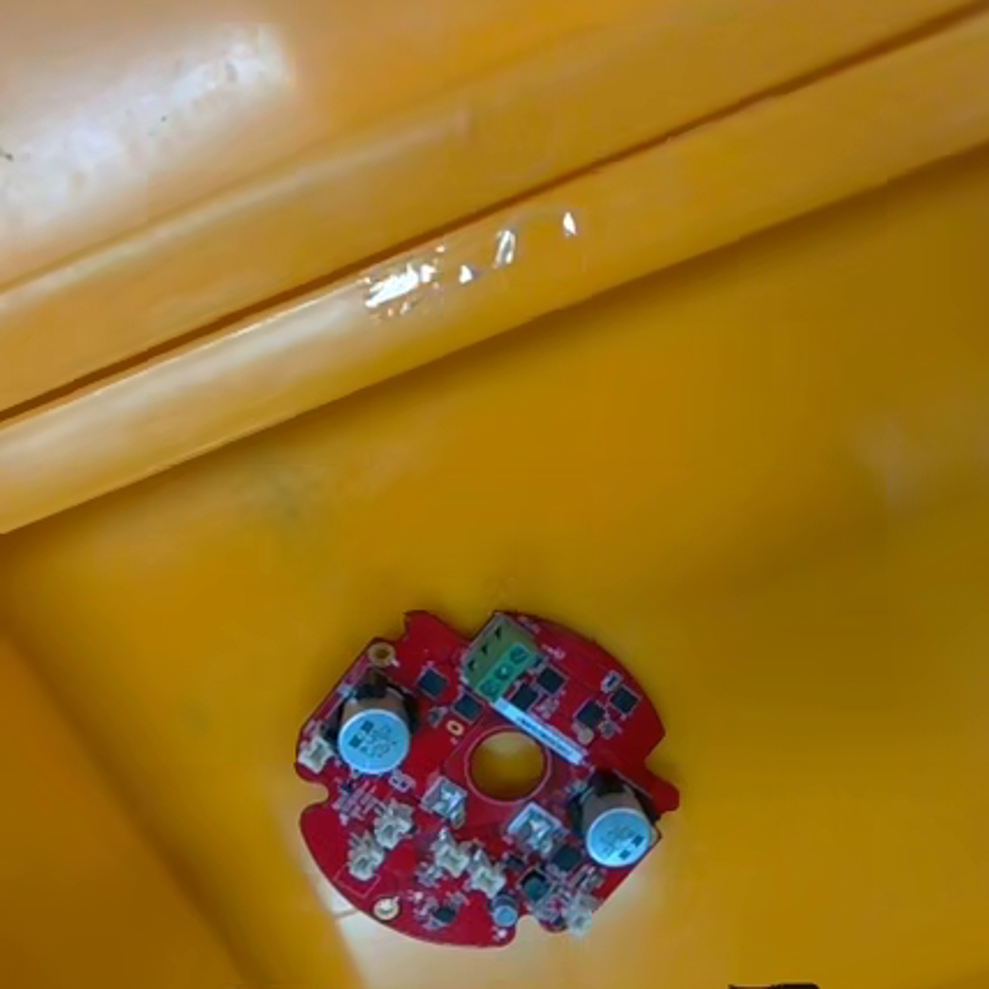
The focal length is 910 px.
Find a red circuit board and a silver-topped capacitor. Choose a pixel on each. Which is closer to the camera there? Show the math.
Red circuit board: at (583, 715), depth ≈ 22.1 cm
Silver-topped capacitor: at (368, 735), depth ≈ 19.9 cm
Compare the depths: 19.9 < 22.1
Answer: silver-topped capacitor
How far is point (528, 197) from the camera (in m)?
0.122
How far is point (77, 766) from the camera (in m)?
0.228
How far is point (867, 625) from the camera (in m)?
0.220
